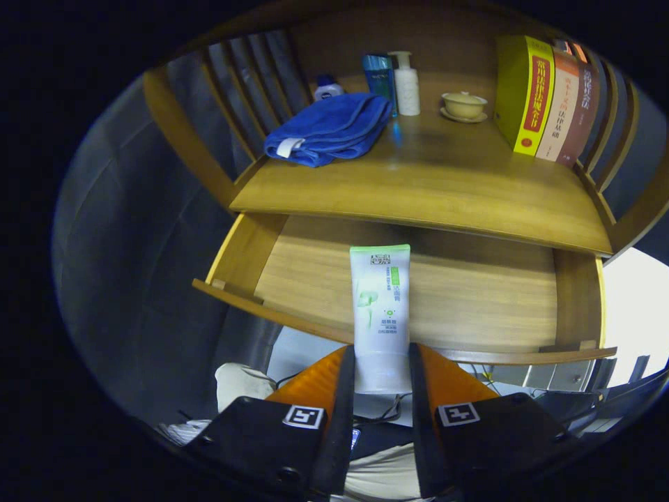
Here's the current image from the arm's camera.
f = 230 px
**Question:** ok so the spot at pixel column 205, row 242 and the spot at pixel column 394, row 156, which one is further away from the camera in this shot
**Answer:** spot at pixel column 205, row 242

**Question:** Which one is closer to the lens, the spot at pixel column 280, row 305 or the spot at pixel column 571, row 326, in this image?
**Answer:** spot at pixel column 571, row 326

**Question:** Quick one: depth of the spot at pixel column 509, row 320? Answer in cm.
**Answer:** 23.4

